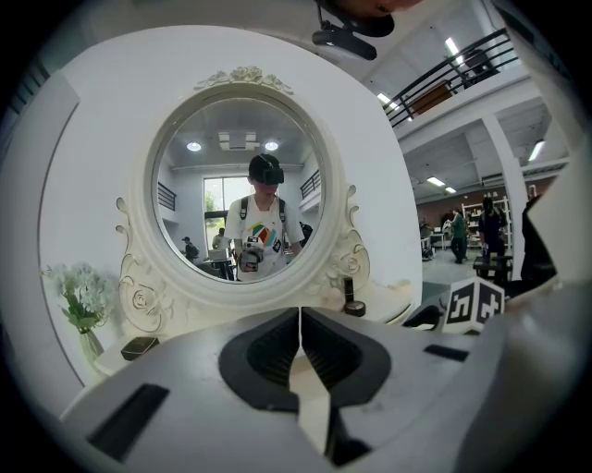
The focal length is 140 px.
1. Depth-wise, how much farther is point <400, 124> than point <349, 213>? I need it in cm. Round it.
approx. 150 centimetres
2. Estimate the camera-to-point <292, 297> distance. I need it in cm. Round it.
approx. 31 centimetres
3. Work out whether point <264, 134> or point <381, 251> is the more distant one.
point <381, 251>
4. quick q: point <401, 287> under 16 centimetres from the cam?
no
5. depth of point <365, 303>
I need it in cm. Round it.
approx. 32 centimetres
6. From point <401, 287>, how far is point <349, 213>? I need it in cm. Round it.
approx. 28 centimetres
